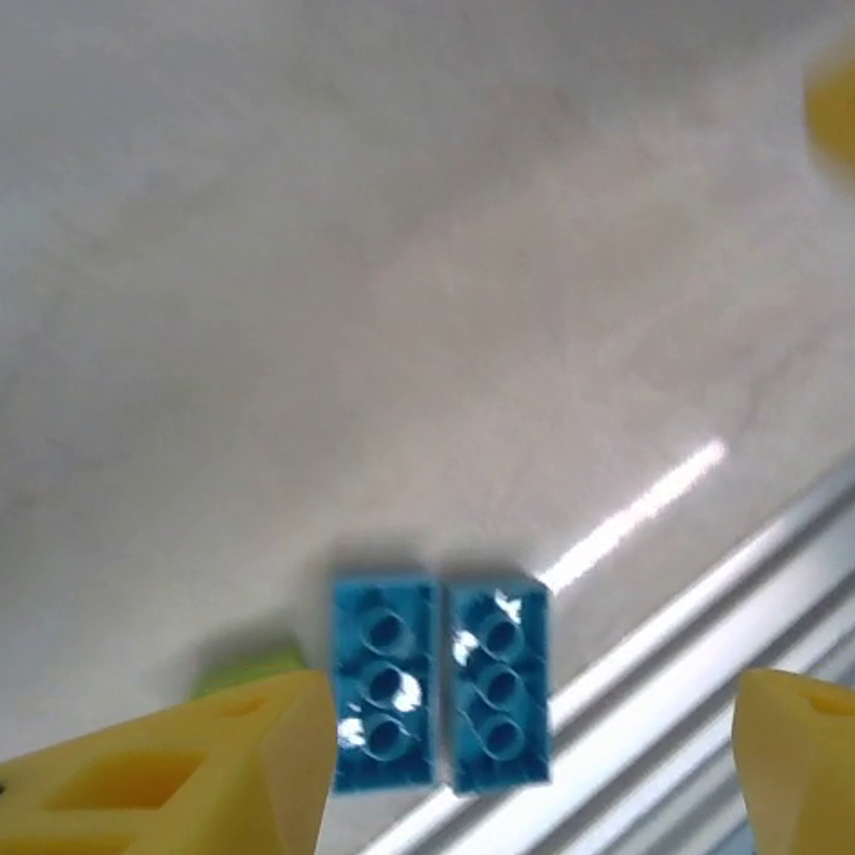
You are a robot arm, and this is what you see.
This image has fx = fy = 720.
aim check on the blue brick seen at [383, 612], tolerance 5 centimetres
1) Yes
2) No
2
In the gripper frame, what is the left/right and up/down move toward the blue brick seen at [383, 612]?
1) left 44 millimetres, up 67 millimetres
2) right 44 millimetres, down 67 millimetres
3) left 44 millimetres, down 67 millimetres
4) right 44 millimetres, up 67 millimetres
3
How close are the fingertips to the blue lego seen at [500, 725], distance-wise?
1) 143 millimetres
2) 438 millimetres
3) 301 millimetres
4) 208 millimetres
1
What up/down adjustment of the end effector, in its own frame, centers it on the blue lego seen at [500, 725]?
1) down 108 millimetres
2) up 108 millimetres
1
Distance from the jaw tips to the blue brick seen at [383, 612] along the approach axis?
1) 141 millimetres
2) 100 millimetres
2
